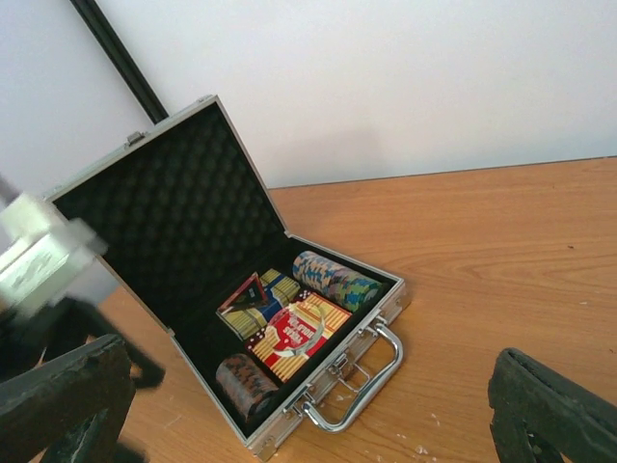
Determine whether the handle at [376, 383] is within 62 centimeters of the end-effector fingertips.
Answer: Yep.
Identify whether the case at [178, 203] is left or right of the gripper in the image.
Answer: The answer is left.
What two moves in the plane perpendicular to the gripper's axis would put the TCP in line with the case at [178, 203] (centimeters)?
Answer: Move the gripper 15.7 centimeters left and 10.3 centimeters down.
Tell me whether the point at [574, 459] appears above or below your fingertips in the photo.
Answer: In the photo, the point at [574, 459] is below the fingertips.
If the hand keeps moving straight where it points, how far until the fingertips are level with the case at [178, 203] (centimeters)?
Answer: 33.1 centimeters along the approach axis.
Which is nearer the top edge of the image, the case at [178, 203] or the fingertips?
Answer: The case at [178, 203] is nearer the top of the image than the fingertips.
